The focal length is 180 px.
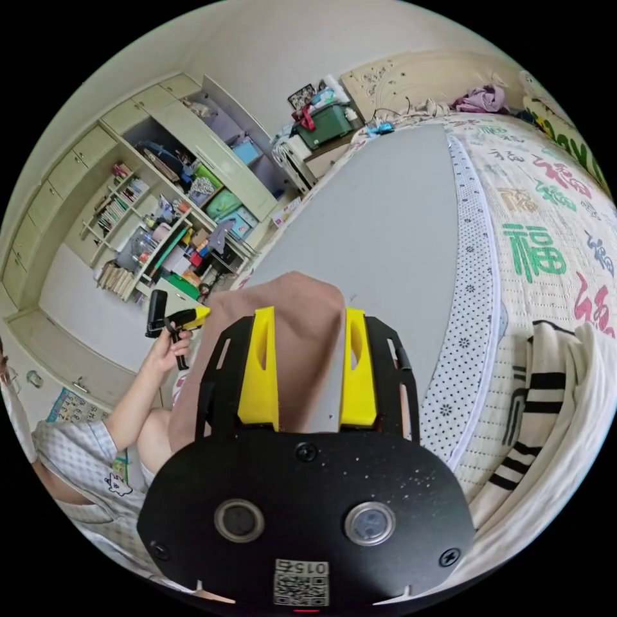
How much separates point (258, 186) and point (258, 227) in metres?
0.800

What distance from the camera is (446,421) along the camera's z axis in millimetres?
143

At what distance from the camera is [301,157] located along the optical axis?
1.995 m

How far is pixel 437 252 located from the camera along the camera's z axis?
0.836ft

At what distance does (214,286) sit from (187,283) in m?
0.616

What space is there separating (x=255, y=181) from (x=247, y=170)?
0.267 metres

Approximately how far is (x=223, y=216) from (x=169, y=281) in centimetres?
142.8

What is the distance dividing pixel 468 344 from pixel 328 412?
20.6 centimetres

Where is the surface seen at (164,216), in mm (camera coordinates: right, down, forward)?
(-2433, -1614, 2209)

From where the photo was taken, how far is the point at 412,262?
0.275 metres

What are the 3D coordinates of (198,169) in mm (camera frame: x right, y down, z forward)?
(-1822, -2367, 2086)

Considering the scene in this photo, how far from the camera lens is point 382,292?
0.919 ft

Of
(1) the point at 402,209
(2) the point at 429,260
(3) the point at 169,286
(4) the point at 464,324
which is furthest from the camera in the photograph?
(3) the point at 169,286

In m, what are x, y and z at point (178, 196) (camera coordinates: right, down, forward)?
(-2.015, -1.790, 2.020)

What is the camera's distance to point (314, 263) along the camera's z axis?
43.9 centimetres

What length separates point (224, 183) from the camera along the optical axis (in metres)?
2.401

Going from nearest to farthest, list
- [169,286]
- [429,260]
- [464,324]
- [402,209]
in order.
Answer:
[464,324] → [429,260] → [402,209] → [169,286]

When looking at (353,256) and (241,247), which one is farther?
(241,247)

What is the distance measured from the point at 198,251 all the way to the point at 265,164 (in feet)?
7.251

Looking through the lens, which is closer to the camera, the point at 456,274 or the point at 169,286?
the point at 456,274

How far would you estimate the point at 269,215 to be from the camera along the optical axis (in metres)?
3.114

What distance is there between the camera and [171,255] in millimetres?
2420

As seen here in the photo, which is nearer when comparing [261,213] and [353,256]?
[353,256]
